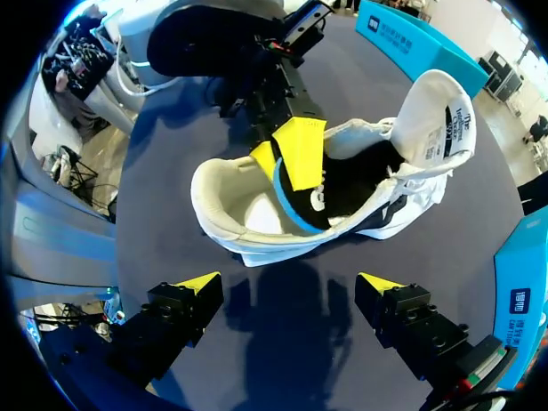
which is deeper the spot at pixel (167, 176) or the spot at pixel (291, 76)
It's the spot at pixel (167, 176).

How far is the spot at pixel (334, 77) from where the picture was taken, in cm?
The spot at pixel (334, 77) sits about 28.1 centimeters away.

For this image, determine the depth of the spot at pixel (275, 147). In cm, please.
The camera is 10.7 centimeters from the spot at pixel (275, 147).

